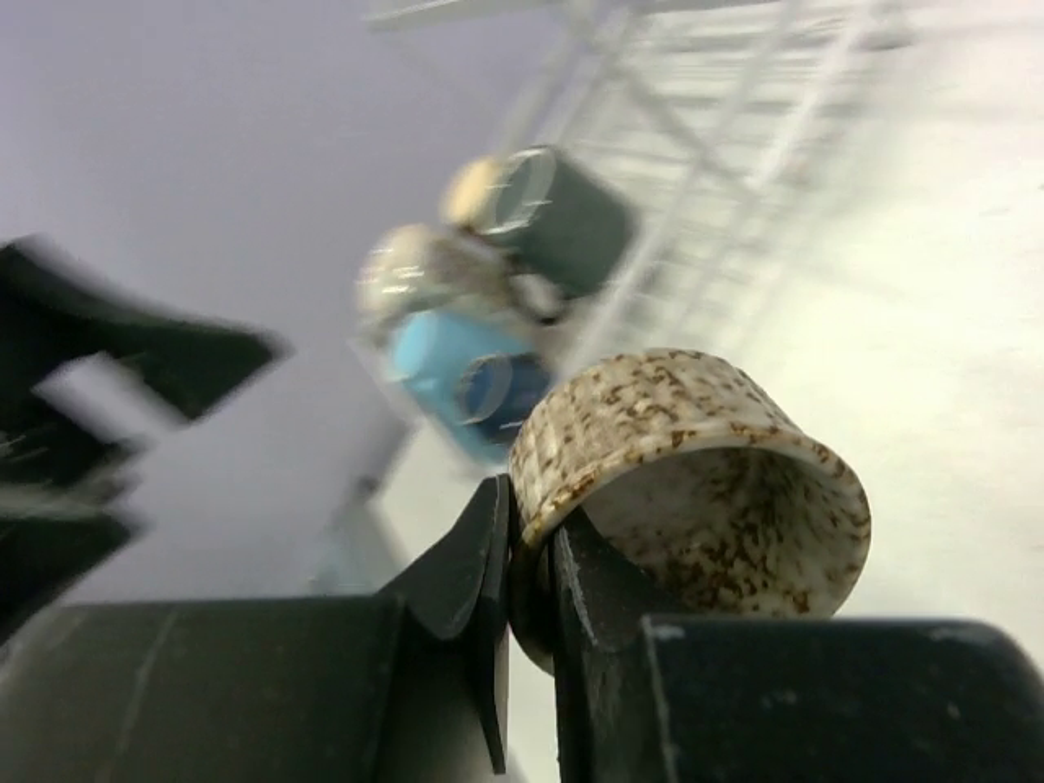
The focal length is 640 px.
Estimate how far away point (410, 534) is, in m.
0.66
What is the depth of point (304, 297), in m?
0.65
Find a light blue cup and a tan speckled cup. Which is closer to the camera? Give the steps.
Light blue cup: at (436, 343), depth ≈ 45.2 cm
Tan speckled cup: at (744, 517), depth ≈ 15.4 cm
Comparison: 15.4 < 45.2
Closer: tan speckled cup
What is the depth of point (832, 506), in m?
0.13
